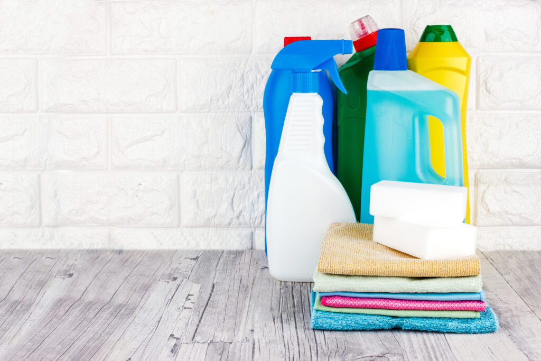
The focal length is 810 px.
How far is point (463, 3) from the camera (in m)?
1.060
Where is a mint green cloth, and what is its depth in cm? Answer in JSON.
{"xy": [395, 285], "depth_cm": 81.2}
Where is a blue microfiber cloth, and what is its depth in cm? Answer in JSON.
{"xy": [401, 322], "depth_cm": 82.1}
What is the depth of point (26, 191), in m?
1.116
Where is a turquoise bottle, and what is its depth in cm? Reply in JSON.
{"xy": [406, 122], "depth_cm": 96.4}
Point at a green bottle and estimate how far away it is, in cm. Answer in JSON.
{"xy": [354, 109], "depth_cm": 103.5}
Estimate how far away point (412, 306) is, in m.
0.816
